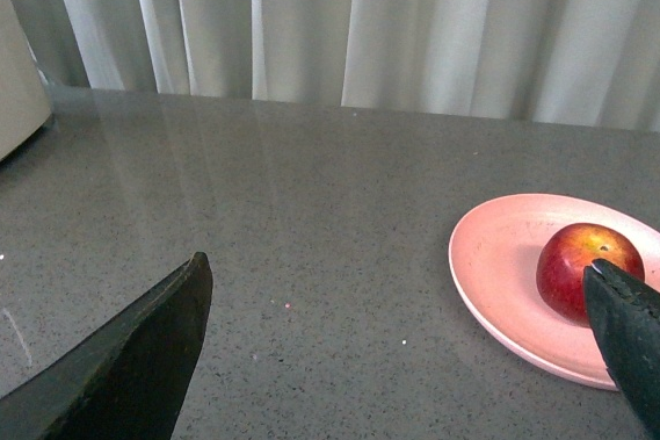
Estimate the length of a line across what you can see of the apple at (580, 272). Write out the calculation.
Real size ≈ 8.2 cm
Endpoints: (545, 302), (623, 236)
Size in pixels = √((623 - 545)² + (302 - 236)²) = 102 px
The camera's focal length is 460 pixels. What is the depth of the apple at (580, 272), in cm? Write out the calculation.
Depth = focal length × real size / size in pixels = 460 × 8.2 / 102 = 37.0 cm
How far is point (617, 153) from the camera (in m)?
0.638
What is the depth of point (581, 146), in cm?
65.8
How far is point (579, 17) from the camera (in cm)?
63.7
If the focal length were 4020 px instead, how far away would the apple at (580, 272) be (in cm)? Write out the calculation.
Depth = focal length × real size / size in pixels = 4020 × 8.2 / 102 = 323.2 cm
